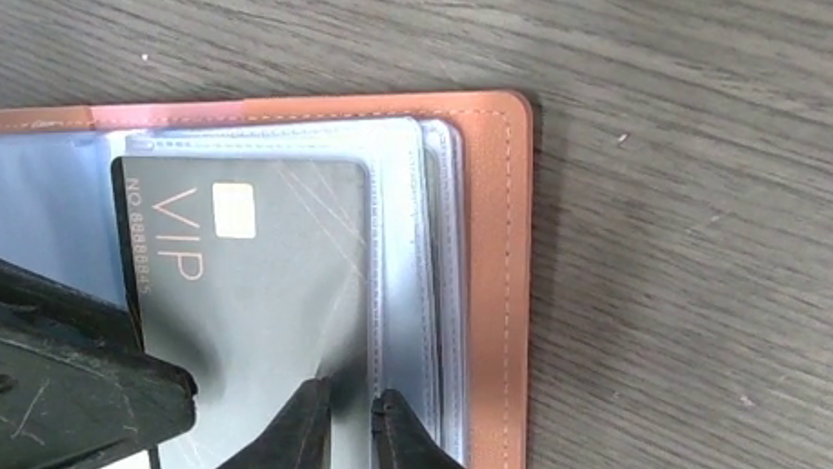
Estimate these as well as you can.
How far to the left or right of where the gripper is pointing is the grey credit card in centimeters?
left by 2.1 centimeters
Project the fingertip-to-grey credit card vector onto the approach axis: how long is it in centimeters?
2.1 centimeters
